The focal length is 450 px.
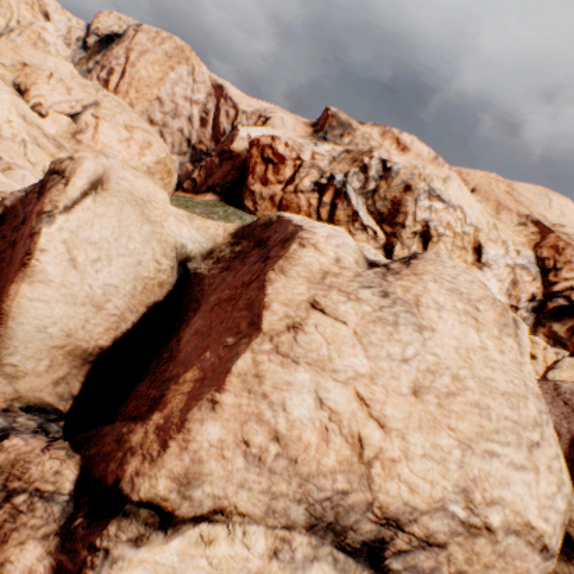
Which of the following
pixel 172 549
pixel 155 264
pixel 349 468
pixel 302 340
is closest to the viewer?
pixel 172 549

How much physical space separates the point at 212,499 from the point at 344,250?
231cm

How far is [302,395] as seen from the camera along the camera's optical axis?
9.52ft

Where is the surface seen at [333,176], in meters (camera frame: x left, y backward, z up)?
(-5.82, -59.15, 14.17)

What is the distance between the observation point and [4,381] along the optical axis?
4097mm

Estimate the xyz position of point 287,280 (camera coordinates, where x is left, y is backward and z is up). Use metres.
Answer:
(0.01, -3.51, 0.05)

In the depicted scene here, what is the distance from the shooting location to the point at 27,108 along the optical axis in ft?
172

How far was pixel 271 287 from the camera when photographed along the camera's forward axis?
11.4 ft

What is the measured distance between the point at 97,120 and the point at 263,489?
2436 inches

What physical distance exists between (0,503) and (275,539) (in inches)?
76.7

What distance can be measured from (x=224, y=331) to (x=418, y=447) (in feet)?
5.43

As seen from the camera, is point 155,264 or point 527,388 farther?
point 155,264

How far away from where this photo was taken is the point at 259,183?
63.6m

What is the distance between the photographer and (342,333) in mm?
3161

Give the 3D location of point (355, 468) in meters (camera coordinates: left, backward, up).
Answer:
(-0.41, -2.68, -1.10)

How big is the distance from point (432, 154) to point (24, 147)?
65.2m

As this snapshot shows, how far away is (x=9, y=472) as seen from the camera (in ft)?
10.2

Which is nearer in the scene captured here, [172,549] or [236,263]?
[172,549]

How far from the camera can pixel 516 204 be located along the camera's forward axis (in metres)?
71.7

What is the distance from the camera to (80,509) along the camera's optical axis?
2.77 m

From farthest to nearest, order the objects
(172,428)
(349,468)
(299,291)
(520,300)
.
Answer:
(520,300) > (299,291) > (172,428) > (349,468)

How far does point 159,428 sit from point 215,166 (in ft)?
237
